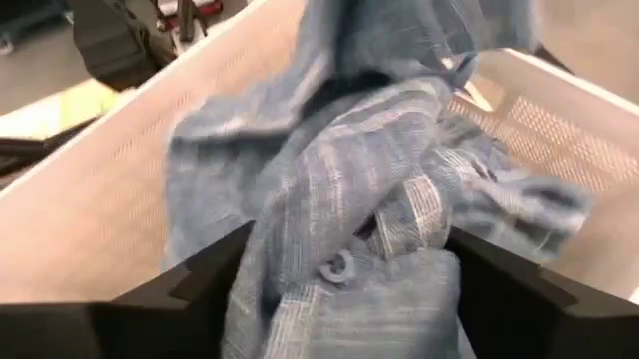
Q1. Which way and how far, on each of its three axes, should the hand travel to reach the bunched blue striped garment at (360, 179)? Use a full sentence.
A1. Seen from the gripper's frame, the fingertips reach the bunched blue striped garment at (360, 179) by moving 0.0 cm to the right, 2.6 cm up and 1.4 cm back.

